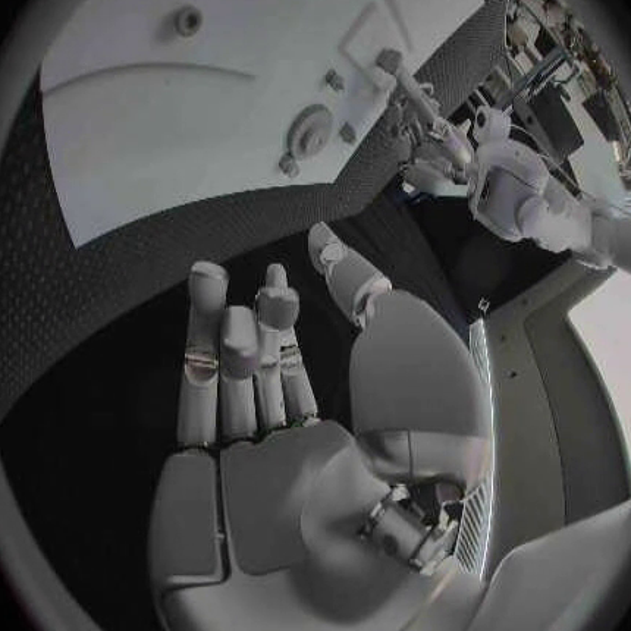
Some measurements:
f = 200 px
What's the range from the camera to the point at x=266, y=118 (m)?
Approximately 0.144 m
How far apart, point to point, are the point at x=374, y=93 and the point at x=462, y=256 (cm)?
Approximately 276.3 cm
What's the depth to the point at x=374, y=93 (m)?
Approximately 0.194 m
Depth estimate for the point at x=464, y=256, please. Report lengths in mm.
Approximately 2152 mm
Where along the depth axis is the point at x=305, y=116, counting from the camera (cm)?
Approximately 16.2 cm
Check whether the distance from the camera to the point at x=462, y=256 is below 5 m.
Yes
